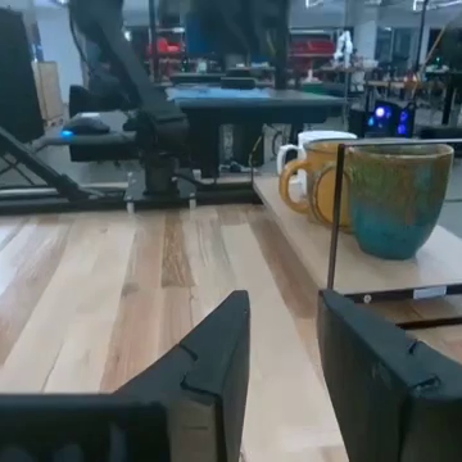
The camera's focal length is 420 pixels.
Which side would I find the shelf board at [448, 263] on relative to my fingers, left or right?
right
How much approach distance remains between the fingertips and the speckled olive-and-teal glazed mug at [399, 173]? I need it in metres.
0.292
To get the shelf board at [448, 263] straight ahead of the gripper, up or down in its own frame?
down
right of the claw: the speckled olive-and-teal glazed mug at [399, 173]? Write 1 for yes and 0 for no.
1
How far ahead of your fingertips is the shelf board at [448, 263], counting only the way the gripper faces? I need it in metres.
0.303
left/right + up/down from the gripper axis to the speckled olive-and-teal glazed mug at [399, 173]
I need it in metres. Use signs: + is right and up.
(0.137, -0.030)
